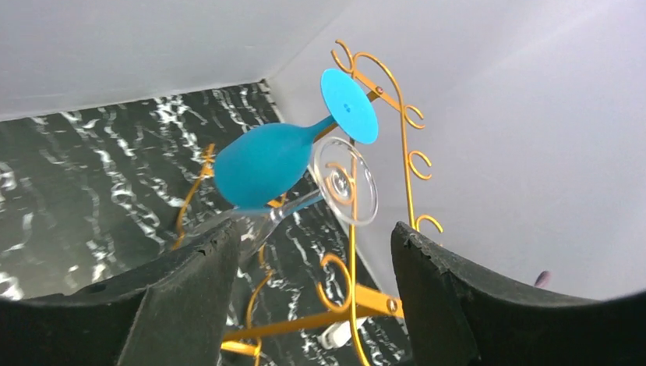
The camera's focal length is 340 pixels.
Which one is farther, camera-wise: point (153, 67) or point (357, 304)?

Point (153, 67)

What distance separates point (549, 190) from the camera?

About 55.3cm

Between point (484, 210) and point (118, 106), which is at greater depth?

Point (484, 210)

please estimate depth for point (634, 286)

About 53.2cm

